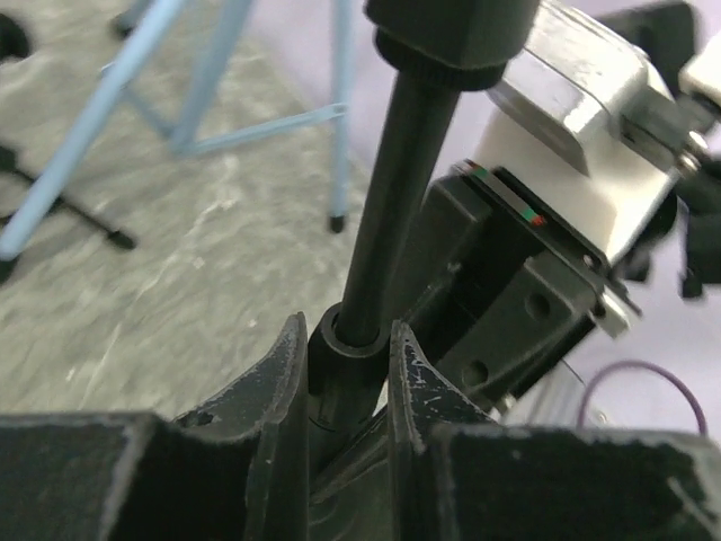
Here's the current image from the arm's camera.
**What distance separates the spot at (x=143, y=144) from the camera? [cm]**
Around 44.1 cm.

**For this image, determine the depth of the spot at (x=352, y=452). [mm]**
Around 172 mm.

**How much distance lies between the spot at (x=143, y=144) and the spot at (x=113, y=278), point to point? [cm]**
Around 14.4 cm.

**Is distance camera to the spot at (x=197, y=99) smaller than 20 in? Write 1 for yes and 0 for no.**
1

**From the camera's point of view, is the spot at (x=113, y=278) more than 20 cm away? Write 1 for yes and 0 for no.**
1

